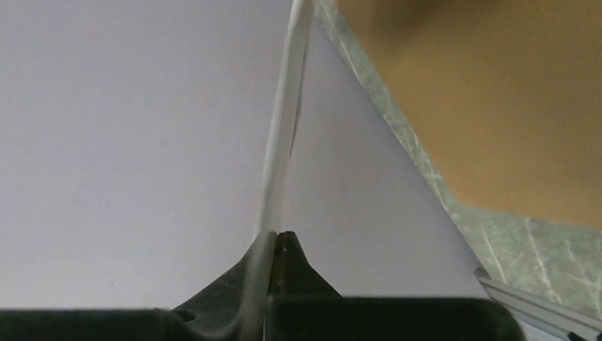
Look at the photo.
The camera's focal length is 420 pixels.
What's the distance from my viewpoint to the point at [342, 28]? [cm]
49.2 cm

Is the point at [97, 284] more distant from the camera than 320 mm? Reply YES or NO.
YES

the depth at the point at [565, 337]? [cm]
48.7 cm

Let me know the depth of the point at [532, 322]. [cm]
54.4 cm

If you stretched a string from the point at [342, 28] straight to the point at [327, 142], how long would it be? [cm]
14.7 cm

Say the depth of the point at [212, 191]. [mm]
535 mm

